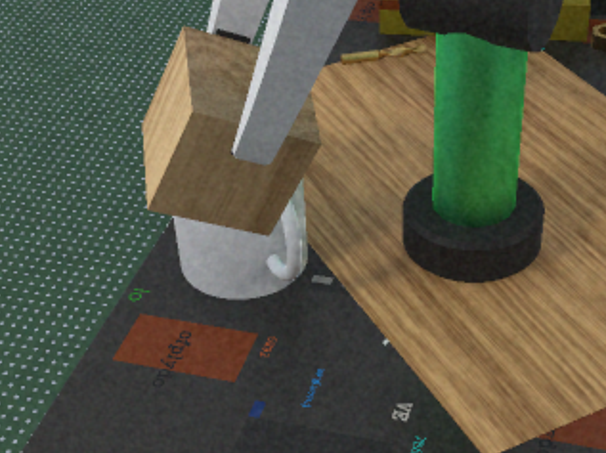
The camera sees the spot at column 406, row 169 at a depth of 0.90 m.
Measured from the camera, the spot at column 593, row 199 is 0.85 m away.
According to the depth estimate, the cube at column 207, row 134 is 0.43 m from the camera.
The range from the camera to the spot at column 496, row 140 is 0.74 m.
